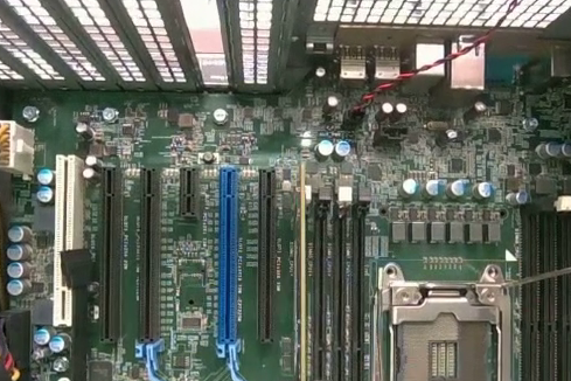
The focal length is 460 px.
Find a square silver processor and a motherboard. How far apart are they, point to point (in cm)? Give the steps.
Square silver processor: pixel (448, 371), depth ~ 24.6 cm
Motherboard: pixel (280, 240), depth ~ 24.6 cm
Difference across the image ~ 11.4 cm
Depth difference = 24.6 - 24.6 = 0.0 cm
Total distance = sqrt(difference across the image**2 + depth difference**2) = sqrt(11.4**2 + 0.0**2) = 11.4 cm
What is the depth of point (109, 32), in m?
0.181
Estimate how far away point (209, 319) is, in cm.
24.4
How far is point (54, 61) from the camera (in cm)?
20.8
